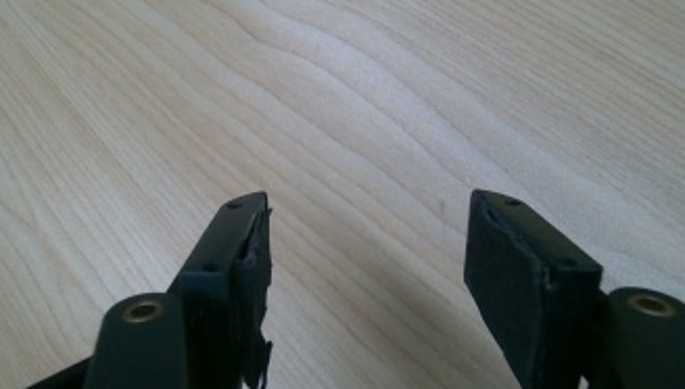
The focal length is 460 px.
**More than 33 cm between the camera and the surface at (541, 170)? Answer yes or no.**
no

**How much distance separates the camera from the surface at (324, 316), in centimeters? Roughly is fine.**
Maybe 14 cm.

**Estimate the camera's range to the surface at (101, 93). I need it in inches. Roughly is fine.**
I'd say 7 in.

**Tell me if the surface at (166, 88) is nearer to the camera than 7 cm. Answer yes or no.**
no

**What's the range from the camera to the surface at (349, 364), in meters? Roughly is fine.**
About 0.13 m.

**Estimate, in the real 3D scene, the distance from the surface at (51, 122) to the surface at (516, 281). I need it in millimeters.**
Approximately 179 mm.

